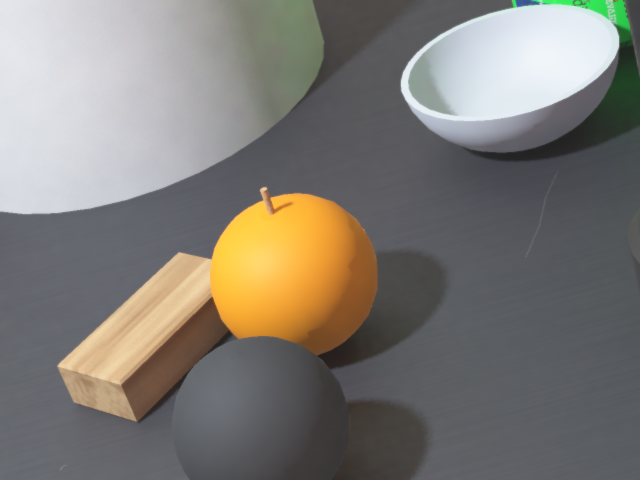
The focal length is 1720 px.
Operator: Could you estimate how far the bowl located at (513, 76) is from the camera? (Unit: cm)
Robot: 73.0 cm
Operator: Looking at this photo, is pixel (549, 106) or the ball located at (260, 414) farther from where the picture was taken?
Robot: pixel (549, 106)
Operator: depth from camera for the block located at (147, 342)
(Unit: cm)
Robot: 62.0 cm
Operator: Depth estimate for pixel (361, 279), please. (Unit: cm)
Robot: 59.6 cm
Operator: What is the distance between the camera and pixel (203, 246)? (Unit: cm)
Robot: 70.1 cm
